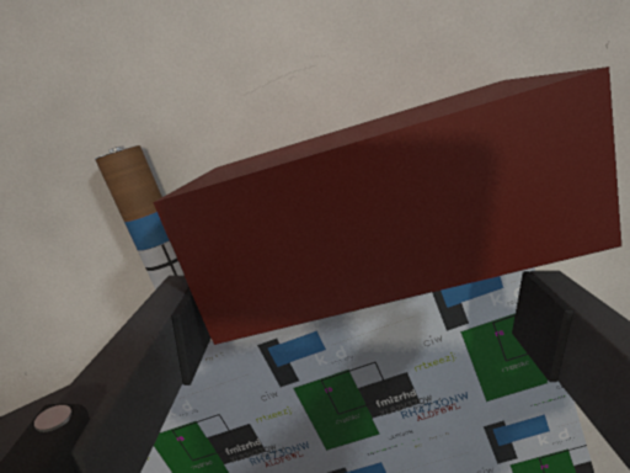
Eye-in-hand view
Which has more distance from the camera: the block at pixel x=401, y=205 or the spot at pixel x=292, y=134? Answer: the spot at pixel x=292, y=134
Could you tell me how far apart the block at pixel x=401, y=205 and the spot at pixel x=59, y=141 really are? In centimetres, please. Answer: around 11.9 centimetres
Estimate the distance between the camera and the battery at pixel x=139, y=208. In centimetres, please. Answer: around 12.8 centimetres
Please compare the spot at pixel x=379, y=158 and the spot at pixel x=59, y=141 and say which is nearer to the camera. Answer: the spot at pixel x=379, y=158
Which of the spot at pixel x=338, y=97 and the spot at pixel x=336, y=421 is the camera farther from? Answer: the spot at pixel x=336, y=421
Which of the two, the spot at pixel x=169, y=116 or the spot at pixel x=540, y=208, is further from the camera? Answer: the spot at pixel x=169, y=116
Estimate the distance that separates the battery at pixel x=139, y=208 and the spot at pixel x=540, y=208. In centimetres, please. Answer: around 11.2 centimetres
